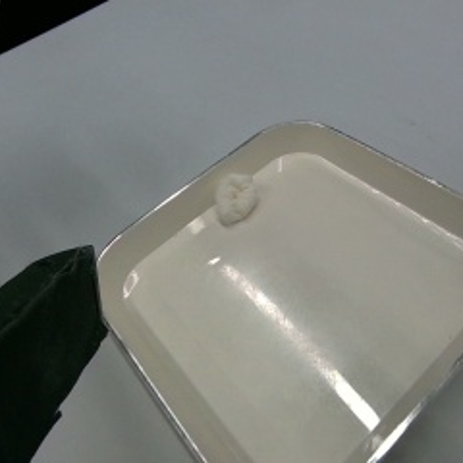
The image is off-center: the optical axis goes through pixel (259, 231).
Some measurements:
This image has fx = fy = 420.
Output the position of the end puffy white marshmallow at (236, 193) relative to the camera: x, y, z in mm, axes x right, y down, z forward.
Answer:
(-12, -19, 219)
